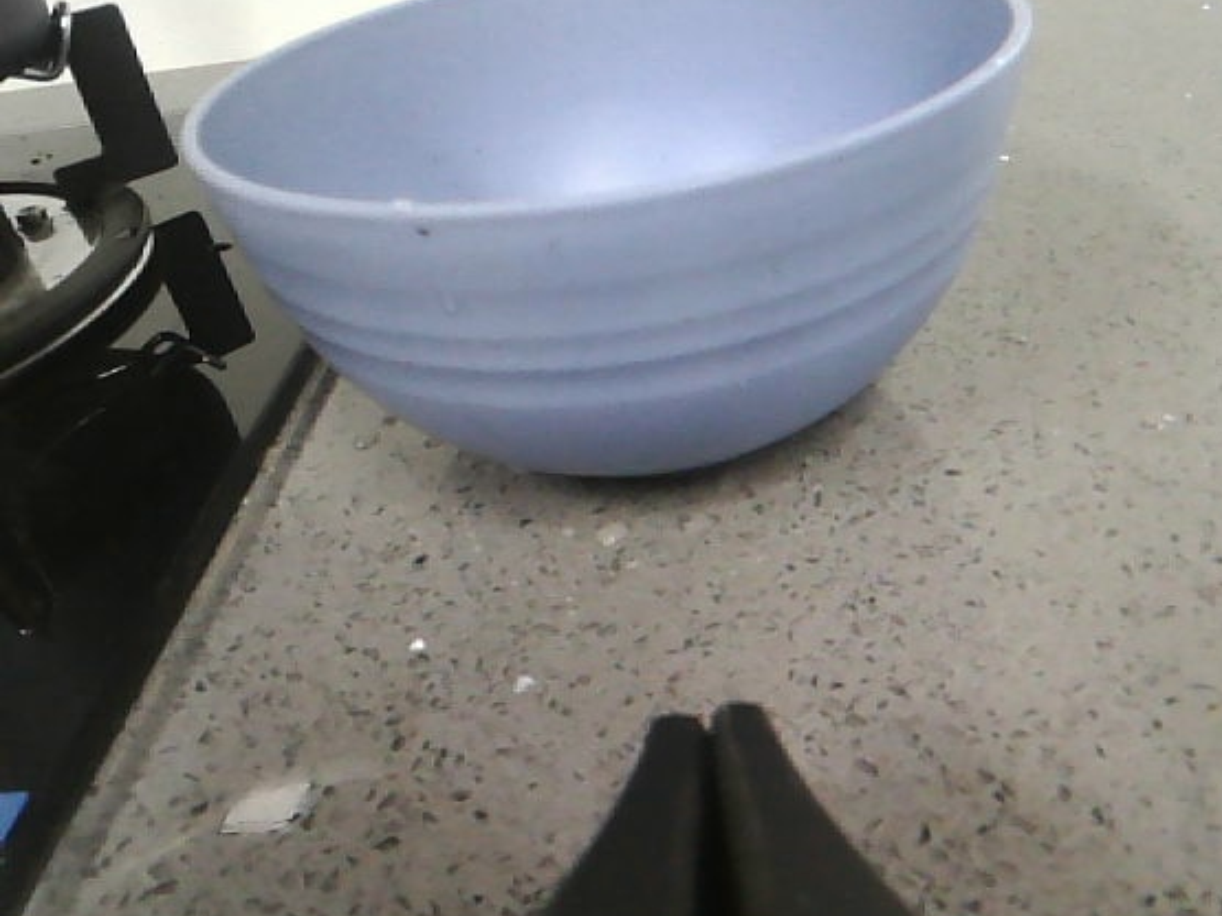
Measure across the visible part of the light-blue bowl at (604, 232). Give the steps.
Physical size ≈ 11.3 cm
Opposite edges: (236, 232), (972, 232)
Size in pixels = 972 - 236 = 736 px
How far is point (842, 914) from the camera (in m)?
0.075
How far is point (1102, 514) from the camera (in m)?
0.192
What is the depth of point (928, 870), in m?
0.141
